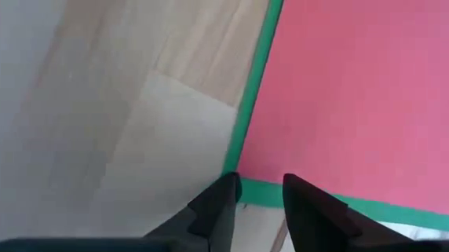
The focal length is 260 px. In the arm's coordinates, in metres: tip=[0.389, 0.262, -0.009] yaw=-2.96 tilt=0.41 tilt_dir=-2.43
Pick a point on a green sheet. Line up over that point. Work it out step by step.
Green sheet: at (261, 192)
Spot straight below the gripper: (263, 185)
Offset right in the image: about -0.002 m
Offset up in the image: about -0.004 m
Image right, in the arm's axes = (cos(yaw), sin(yaw)) = (cos(-2.96), sin(-2.96)) = (-0.984, -0.181)
Image up, in the arm's axes = (-sin(yaw), cos(yaw)) = (0.181, -0.984)
Move = offset right * image right + offset up * image up = -0.002 * (-0.984, -0.181) + (-0.004) * (0.181, -0.984) = (0.001, 0.004) m
New position = tip + move = (0.389, 0.262) + (0.001, 0.004) = (0.390, 0.266) m
Distance to move = sqrt(0.001^2 + 0.004^2) = 0.004 m
Lined up already (within 0.02 m)? 0.004 < 0.02, so yes
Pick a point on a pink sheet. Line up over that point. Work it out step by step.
Pink sheet: at (370, 122)
Spot straight below the gripper: (263, 185)
Offset right in the image: about 0.059 m
Offset up in the image: about 0.025 m
Image right, in the arm's axes = (cos(yaw), sin(yaw)) = (cos(-2.96), sin(-2.96)) = (-0.984, -0.181)
Image up, in the arm's axes = (-sin(yaw), cos(yaw)) = (0.181, -0.984)
Move = offset right * image right + offset up * image up = 0.059 * (-0.984, -0.181) + 0.025 * (0.181, -0.984) = (-0.054, -0.035) m
New position = tip + move = (0.389, 0.262) + (-0.054, -0.035) = (0.335, 0.227) m
Distance to move = sqrt((-0.054)^2 + (-0.035)^2) = 0.064 m
Lined up already (within 0.02 m)? 0.064 >= 0.02, so no
